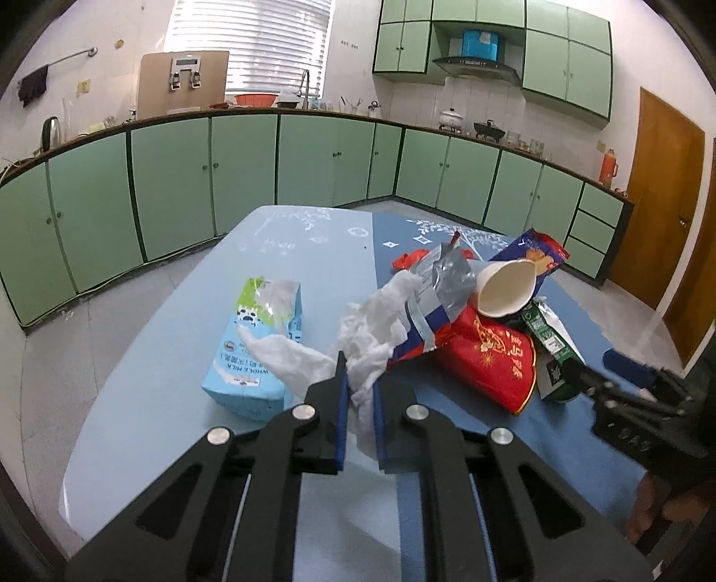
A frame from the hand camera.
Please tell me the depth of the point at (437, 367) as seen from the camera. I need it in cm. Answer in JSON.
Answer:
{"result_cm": 21.0}
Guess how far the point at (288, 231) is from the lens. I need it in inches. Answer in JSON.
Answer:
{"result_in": 16.1}
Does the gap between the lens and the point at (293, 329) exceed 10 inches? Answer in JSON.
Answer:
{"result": false}
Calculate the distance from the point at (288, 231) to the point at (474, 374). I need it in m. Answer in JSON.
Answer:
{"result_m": 0.340}
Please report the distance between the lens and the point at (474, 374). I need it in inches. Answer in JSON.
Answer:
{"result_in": 6.8}
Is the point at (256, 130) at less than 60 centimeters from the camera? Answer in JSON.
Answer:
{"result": false}
